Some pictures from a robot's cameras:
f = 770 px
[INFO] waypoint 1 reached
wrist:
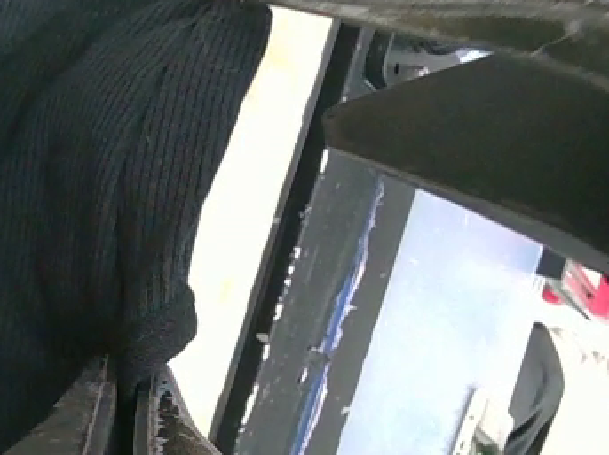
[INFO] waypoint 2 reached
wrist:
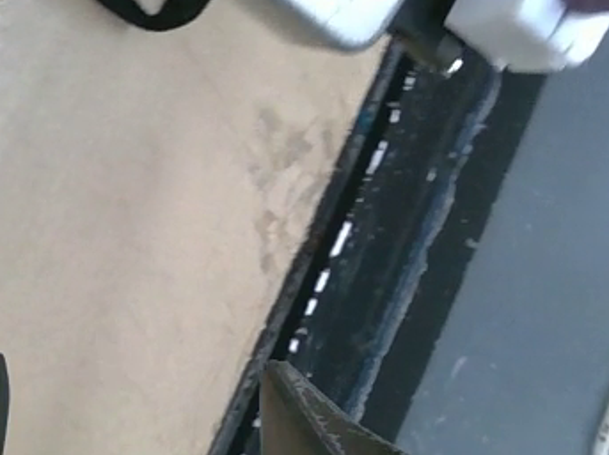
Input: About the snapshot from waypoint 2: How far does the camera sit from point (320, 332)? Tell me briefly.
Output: Its depth is about 38.6 cm.
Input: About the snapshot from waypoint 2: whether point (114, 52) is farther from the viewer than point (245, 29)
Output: Nope
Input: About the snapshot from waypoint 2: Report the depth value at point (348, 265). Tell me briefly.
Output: About 39.4 cm from the camera.
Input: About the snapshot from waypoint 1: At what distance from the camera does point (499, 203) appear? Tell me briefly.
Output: I'd estimate 19.7 cm.
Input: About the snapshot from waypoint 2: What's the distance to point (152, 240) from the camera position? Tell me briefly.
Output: Its depth is about 30.1 cm.
